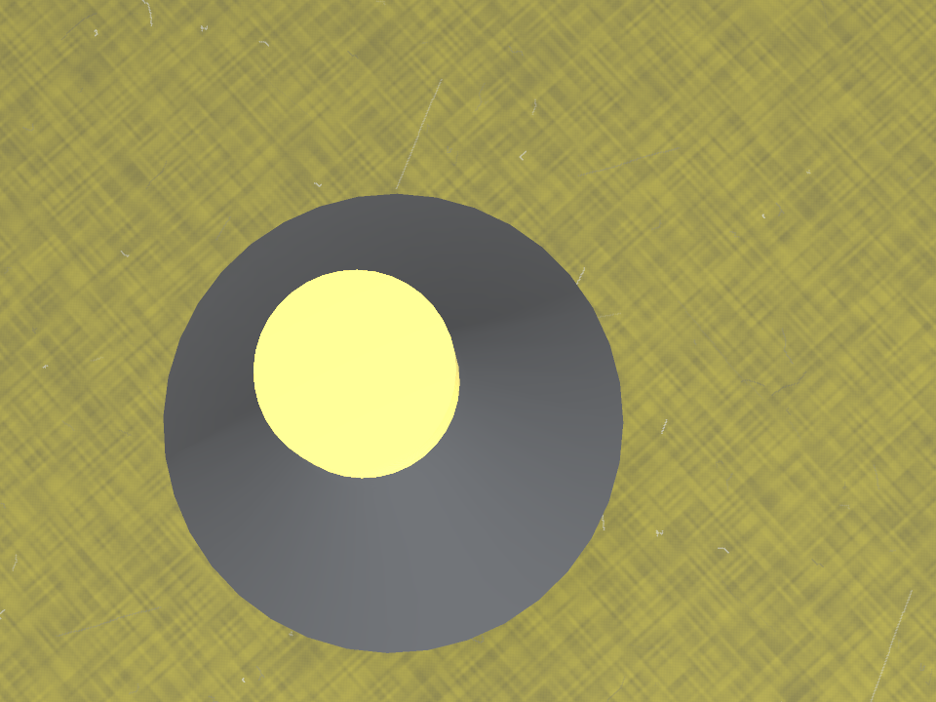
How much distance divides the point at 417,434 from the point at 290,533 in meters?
0.055

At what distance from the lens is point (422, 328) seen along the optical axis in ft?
0.873

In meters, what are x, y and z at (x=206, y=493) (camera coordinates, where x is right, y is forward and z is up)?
(-0.048, 0.328, -0.026)

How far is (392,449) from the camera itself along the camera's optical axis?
0.866 feet

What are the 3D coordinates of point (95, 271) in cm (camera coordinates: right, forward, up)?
(-12.2, 58.6, 2.6)

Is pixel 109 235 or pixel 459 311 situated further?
pixel 109 235

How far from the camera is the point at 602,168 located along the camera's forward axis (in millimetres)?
586

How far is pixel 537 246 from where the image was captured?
0.346 meters

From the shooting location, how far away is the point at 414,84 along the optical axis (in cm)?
59.2

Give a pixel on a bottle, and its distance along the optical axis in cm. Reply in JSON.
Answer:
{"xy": [393, 423], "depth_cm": 26.4}

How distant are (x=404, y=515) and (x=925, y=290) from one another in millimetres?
325

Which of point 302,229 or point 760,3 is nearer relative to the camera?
point 302,229

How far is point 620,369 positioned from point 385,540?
282 millimetres

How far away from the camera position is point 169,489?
1.891ft

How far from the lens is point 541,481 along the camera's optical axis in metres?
0.317

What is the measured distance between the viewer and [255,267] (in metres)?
0.334

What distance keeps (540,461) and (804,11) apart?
12.64 inches

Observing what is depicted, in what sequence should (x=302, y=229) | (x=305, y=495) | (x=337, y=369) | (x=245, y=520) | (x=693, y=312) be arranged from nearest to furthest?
(x=337, y=369)
(x=305, y=495)
(x=245, y=520)
(x=302, y=229)
(x=693, y=312)
